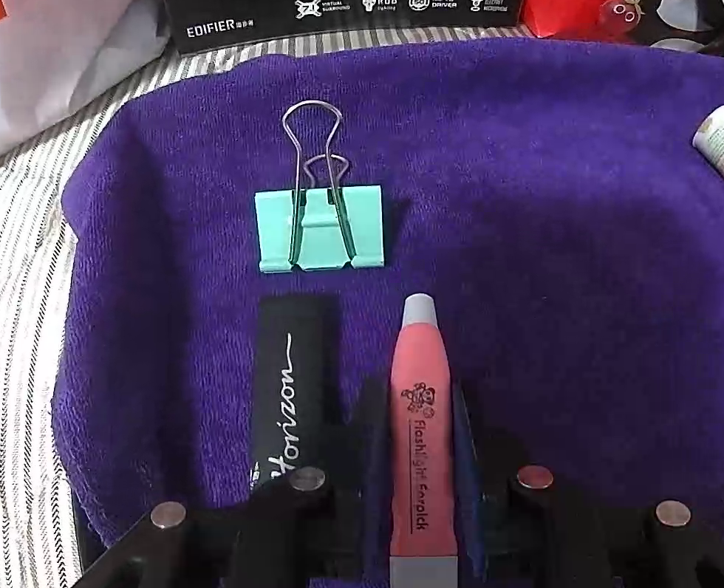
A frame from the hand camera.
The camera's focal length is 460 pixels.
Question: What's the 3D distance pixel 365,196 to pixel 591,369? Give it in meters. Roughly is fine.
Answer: 0.09

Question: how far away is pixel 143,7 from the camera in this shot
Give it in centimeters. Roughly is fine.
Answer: 20

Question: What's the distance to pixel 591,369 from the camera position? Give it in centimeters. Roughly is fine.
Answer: 13

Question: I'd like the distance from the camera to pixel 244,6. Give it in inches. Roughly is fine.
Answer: 8

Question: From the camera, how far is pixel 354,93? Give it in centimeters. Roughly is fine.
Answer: 17

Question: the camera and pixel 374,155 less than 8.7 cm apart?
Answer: no

